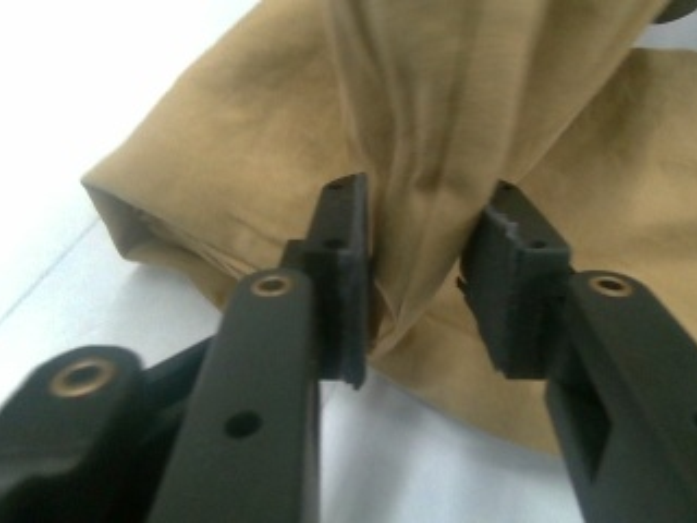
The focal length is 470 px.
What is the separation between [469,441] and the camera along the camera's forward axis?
0.131 meters

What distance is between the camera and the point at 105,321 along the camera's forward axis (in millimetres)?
140

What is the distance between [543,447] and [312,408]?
0.311ft

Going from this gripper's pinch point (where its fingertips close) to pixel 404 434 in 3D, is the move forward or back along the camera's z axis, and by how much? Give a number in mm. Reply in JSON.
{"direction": "forward", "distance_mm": 24}

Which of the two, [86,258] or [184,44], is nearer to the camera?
[86,258]

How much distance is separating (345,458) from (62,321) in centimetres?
8.9

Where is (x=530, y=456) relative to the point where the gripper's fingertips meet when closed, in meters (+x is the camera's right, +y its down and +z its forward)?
(0.038, 0.059, 0.022)

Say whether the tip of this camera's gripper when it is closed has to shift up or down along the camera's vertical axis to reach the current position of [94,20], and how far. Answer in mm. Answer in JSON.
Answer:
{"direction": "up", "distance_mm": 95}

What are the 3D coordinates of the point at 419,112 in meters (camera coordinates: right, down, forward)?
(0.013, -0.028, 0.087)

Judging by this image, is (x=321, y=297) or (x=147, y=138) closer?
(x=321, y=297)

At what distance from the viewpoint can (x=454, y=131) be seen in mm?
87

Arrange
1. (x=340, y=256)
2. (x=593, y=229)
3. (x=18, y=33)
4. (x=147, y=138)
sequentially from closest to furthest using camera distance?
(x=340, y=256) < (x=147, y=138) < (x=593, y=229) < (x=18, y=33)

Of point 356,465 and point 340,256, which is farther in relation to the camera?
point 356,465

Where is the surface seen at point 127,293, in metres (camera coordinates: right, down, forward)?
(-0.065, 0.009, 0.145)

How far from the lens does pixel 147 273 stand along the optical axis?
0.149 meters

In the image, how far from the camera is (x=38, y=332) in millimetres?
140

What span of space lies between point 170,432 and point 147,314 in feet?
0.288

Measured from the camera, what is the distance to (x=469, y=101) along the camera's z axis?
0.277 ft

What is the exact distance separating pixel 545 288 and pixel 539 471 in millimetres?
78

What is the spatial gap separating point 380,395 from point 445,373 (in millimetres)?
20

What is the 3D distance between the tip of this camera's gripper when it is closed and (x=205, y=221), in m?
0.046

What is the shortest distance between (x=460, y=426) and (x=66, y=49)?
0.203 metres

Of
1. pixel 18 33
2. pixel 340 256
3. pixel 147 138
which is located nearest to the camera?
pixel 340 256

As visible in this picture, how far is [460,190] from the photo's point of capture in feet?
0.295

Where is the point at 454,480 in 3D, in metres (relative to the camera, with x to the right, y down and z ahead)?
(0.029, 0.059, 0.126)

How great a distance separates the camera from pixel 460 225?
91mm

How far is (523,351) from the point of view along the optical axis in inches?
3.07
